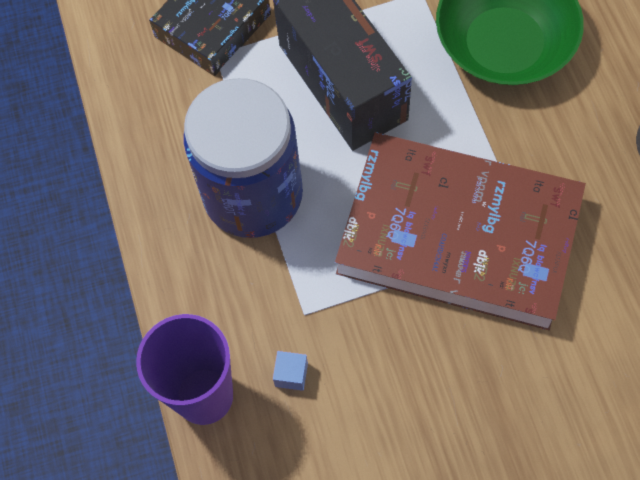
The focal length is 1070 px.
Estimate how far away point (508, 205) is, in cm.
90.1
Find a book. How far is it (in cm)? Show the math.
Pixel: (461, 230)
Endpoints: (353, 203), (568, 257)
Size in the image = √((568 − 353)² + (257 − 203)²) = 222 px
Real size ≈ 18.3 cm
Distance from the camera = focal length × real size / size in the image = 1070 × 18.3 / 222 = 88.2 cm
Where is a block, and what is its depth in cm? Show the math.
Pixel: (290, 370)
Endpoints: (287, 388), (292, 353)
Size in the image = √((292 − 287)² + (388 − 353)²) = 35 px
Real size ≈ 2.9 cm
Distance from the camera = focal length × real size / size in the image = 1070 × 2.9 / 35 = 88.7 cm
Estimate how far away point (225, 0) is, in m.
0.992
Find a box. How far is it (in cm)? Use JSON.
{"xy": [345, 66], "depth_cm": 90.3}
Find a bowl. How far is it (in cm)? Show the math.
Pixel: (510, 37)
Endpoints: (441, 42), (580, 42)
Size in the image = 580 − 441 = 139 px
Real size ≈ 12.3 cm
Distance from the camera = focal length × real size / size in the image = 1070 × 12.3 / 139 = 94.7 cm
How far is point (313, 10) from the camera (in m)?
0.926
